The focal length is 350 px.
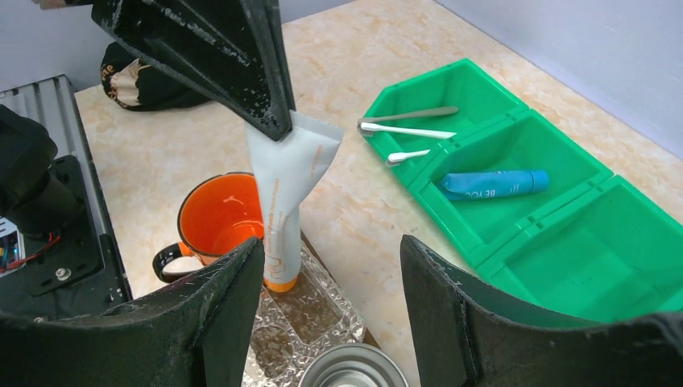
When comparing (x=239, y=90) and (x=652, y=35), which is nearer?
(x=239, y=90)

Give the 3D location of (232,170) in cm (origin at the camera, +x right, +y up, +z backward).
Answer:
(-14.9, 3.5, -47.5)

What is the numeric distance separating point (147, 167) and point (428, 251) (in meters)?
0.471

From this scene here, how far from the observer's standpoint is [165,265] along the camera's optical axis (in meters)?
0.290

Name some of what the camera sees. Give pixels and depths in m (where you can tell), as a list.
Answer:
- clear glass dish (310,310)
- blue tube (492,184): 0.425 m
- white toothpaste tube (283,210): 0.189 m

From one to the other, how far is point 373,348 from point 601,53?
1.900 feet

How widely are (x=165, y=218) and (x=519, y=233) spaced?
1.324 ft

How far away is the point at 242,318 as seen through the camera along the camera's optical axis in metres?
0.115

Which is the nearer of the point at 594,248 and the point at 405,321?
the point at 405,321

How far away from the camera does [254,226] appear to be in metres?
0.375

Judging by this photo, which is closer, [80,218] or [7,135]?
[7,135]

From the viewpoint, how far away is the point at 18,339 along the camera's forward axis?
0.038 meters

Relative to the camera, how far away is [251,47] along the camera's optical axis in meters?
0.143

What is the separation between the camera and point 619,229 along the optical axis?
38.2 centimetres

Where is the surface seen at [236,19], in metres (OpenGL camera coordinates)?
(-0.042, 0.070, -0.137)

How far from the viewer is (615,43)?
0.511 metres

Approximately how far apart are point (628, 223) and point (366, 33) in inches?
20.53

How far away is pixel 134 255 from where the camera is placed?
0.404 meters
